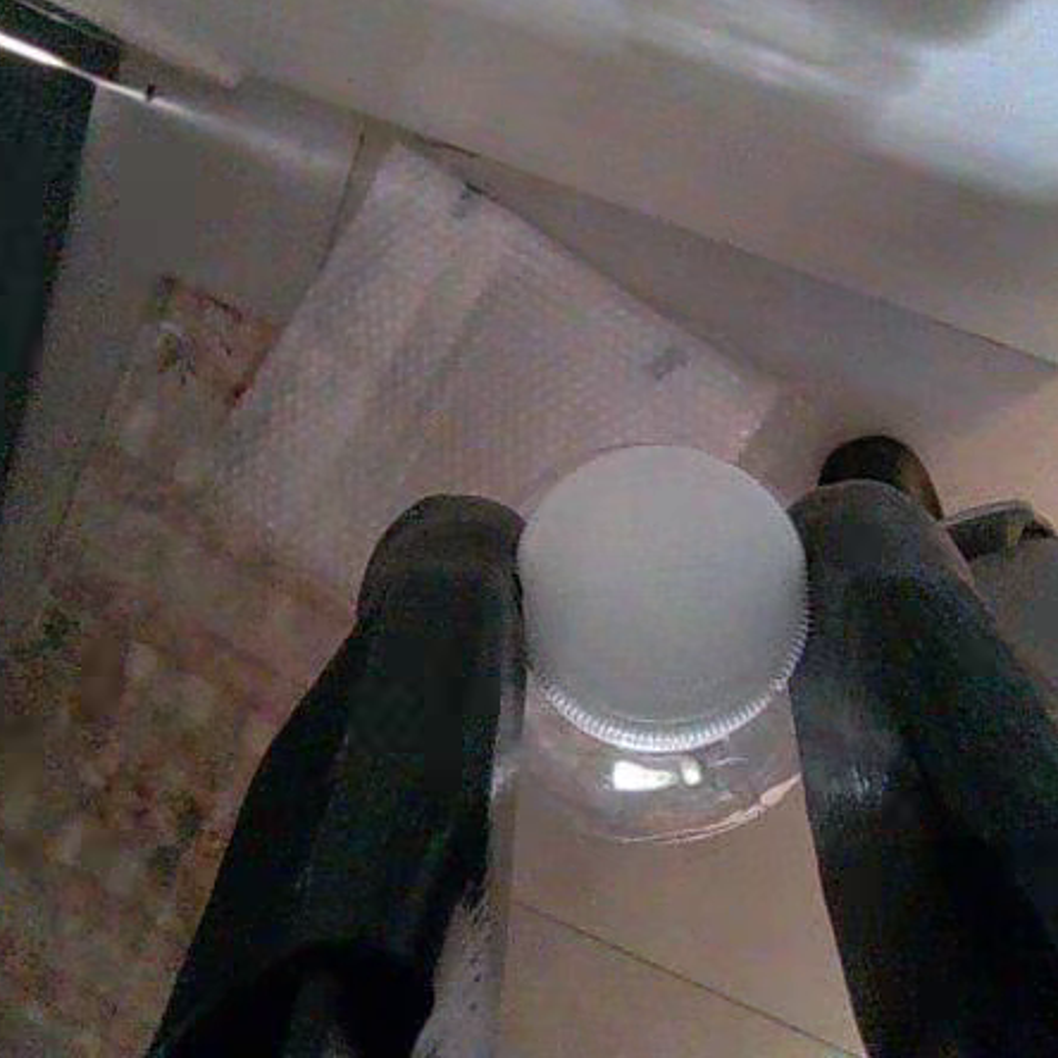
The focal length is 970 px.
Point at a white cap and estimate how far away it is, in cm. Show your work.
Pixel: (658, 556)
Opposite edges: (663, 449), (663, 749)
Span in pixels = 749 - 449 = 300 px
Physical span ≈ 2.8 cm
Distance = focal length × physical span / span in pixels = 970 × 2.8 / 300 = 9.1 cm
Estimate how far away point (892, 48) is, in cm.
18.9
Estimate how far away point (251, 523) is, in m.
0.69
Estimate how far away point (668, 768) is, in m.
0.09
